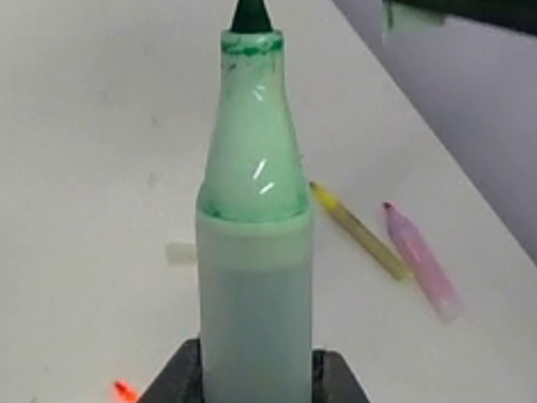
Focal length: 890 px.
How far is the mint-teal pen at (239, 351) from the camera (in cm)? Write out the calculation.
True size ≈ 1.4 cm
Endpoints: (201, 351), (310, 351)
Size in the image = 310 - 201 = 109 px
Distance = focal length * true size / size in the image = 890 * 1.4 / 109 = 11.4 cm
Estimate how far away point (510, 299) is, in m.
0.747
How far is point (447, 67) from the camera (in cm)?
80.3
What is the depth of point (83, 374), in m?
0.472
